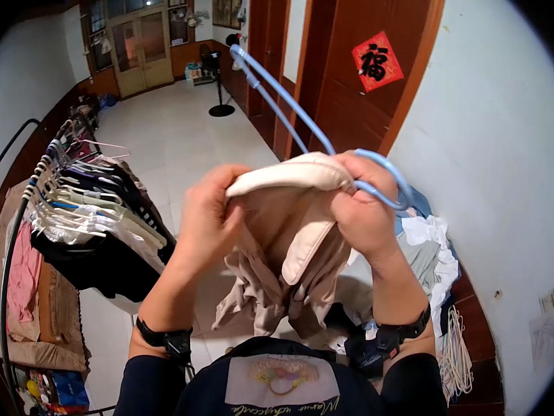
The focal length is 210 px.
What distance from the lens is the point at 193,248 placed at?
0.197 meters

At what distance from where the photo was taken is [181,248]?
8.05 inches

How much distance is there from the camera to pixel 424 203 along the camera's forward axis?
0.768 m

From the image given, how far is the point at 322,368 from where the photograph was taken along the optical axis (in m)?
0.235

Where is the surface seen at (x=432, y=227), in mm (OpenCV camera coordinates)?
(651, 70, 712)

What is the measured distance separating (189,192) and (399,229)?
0.785 metres

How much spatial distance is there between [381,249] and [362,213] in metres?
0.043

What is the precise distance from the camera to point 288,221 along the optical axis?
300mm

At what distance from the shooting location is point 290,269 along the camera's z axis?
23.8cm

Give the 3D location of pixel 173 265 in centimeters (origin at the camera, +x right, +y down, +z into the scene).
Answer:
(-11.3, 6.1, 20.7)

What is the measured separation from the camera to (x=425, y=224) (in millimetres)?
732

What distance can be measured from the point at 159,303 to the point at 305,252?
0.192 m

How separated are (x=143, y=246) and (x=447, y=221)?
1149 millimetres

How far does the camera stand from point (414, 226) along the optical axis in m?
0.733

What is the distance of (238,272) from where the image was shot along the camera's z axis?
14.53 inches

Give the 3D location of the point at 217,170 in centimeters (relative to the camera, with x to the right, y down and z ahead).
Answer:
(-6.0, -3.9, 20.9)

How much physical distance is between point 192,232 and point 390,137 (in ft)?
3.412

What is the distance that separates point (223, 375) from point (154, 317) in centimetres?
12.1
